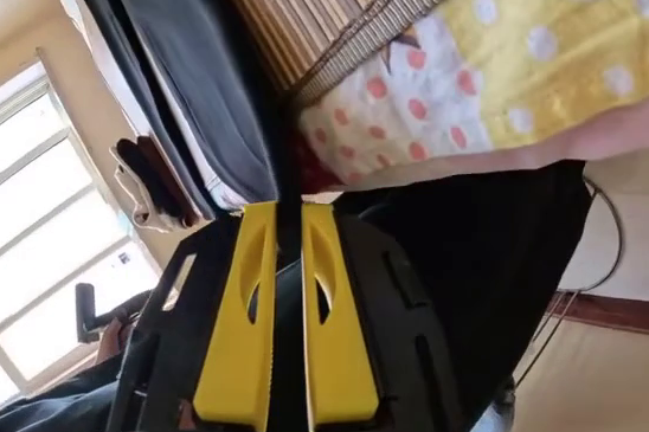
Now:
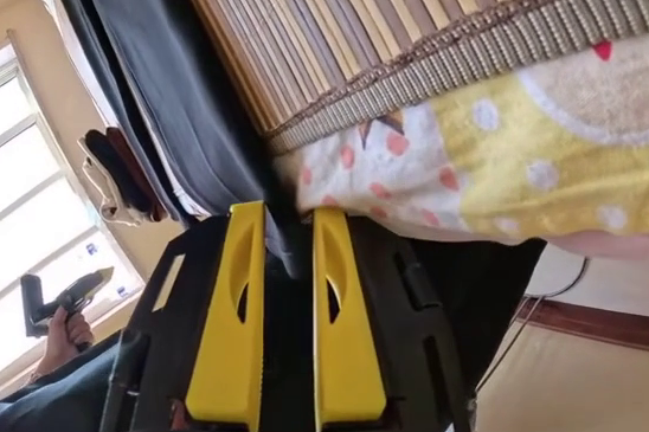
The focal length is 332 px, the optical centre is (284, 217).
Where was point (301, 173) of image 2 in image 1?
[334, 117]
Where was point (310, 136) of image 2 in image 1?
[336, 76]
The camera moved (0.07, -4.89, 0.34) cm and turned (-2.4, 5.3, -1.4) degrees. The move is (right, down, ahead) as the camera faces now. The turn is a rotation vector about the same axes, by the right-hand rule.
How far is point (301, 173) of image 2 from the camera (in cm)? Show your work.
In image 1: (334, 117)
Lens distortion: small
Without the rotation = (334, 117) rotated by (2.4, -5.3, 1.4) degrees = (306, 104)
Disparity in y = 104 - 173 = -69 px
Pixels from centre = 104 - 217 = -113 px
Depth = (focal length × move down - pixels from centre × move ahead) / disparity = (332 × (-4.89) - (-113) × 0.34) / (-69) = (-1623.48 - (-38.42)) / (-69) = -1585.06 / (-69) = 23.0 cm
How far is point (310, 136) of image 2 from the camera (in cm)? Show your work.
In image 1: (336, 76)
Lens distortion: too large to triangulate
Estimated depth ≈ 19.5 cm
